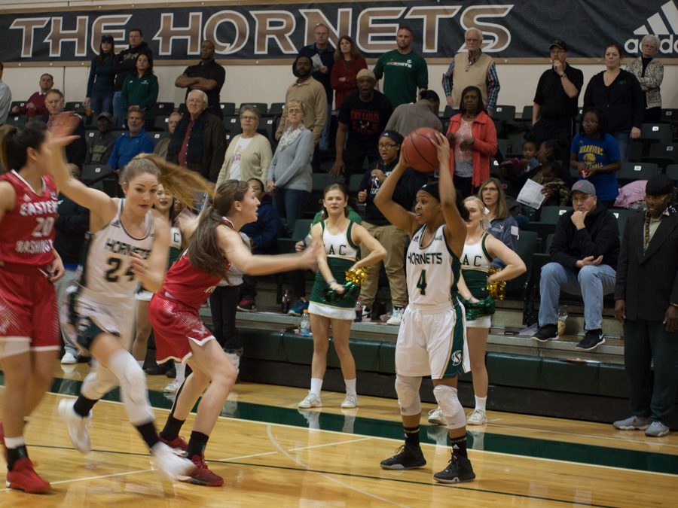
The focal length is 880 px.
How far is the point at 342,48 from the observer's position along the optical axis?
445 inches

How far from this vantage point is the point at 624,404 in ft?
24.2

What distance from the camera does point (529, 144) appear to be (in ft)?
32.6

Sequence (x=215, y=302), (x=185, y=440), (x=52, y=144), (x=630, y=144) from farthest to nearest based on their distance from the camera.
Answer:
(x=630, y=144)
(x=215, y=302)
(x=185, y=440)
(x=52, y=144)

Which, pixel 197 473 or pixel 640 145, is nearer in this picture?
pixel 197 473

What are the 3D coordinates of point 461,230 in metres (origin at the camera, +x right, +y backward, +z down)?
(0.71, -5.09, -0.14)

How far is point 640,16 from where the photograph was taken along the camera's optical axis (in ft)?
38.5

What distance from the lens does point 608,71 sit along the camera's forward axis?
10.3 metres

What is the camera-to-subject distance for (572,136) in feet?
35.1

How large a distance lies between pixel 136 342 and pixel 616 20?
7.78 meters

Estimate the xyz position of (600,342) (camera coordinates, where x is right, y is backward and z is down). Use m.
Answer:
(2.25, -7.59, 0.77)

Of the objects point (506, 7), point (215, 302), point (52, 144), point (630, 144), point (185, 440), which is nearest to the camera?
point (52, 144)

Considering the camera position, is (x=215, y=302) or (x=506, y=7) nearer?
(x=215, y=302)

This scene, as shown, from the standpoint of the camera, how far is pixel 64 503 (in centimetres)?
423

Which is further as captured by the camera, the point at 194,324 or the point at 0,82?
the point at 0,82

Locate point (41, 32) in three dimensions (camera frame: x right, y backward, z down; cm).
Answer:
(-550, -1622, -409)

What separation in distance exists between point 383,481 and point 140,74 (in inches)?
375

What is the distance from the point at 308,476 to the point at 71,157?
7782 mm

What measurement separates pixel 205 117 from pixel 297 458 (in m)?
5.77

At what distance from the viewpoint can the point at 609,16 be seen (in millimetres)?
11914

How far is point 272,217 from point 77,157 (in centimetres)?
372

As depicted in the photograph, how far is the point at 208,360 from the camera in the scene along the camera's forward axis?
4.80 m

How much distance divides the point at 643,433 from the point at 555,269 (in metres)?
1.63
